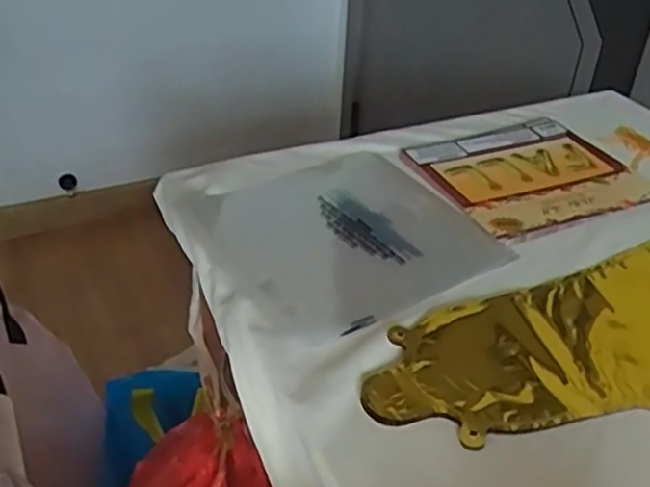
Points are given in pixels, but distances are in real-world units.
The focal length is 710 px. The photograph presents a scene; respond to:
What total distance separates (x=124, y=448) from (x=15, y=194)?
1.147 metres

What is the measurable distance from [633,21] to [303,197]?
71.4cm

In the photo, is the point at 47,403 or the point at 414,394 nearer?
the point at 414,394

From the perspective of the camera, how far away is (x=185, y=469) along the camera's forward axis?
0.622 m

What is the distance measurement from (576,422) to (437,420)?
0.288 ft

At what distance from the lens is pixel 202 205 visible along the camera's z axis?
24.50 inches

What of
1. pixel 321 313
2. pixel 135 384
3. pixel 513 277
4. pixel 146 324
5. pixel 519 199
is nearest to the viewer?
pixel 321 313

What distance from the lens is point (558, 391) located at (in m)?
0.456

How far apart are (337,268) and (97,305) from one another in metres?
1.366

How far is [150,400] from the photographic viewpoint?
1122 mm

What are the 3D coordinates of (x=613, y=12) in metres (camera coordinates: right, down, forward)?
(0.457, -0.367, 1.111)

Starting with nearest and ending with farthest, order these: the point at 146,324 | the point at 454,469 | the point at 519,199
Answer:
the point at 454,469 < the point at 519,199 < the point at 146,324

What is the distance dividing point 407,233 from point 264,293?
14.0 centimetres

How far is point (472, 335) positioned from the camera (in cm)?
48.7

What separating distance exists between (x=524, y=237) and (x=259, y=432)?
0.292 meters

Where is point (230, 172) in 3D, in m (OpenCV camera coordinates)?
(-0.088, -0.066, 0.670)

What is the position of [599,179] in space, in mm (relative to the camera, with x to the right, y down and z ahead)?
(267, -62, 684)

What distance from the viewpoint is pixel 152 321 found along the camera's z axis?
175.0 centimetres

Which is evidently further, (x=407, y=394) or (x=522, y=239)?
(x=522, y=239)

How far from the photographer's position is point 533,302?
0.534 meters

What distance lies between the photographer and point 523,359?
18.69 inches

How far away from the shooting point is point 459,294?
53.8 cm

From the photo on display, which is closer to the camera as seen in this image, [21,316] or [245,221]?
[245,221]
